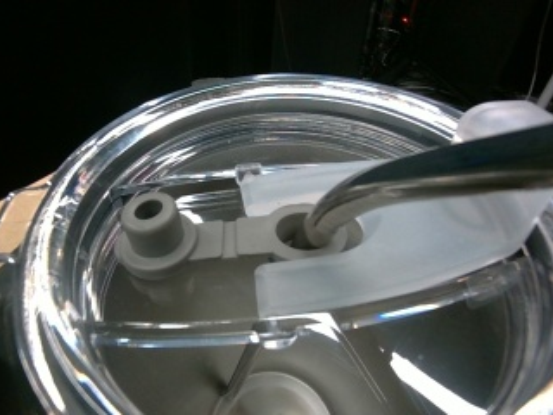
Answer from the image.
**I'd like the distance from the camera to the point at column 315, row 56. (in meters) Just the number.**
1.593

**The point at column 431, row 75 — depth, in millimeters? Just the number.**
1891

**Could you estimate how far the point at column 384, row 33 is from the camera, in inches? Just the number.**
70.8

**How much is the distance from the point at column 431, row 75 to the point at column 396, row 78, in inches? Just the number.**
6.4

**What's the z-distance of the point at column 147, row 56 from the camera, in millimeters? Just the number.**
1324

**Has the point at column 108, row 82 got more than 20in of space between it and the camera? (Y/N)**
Y

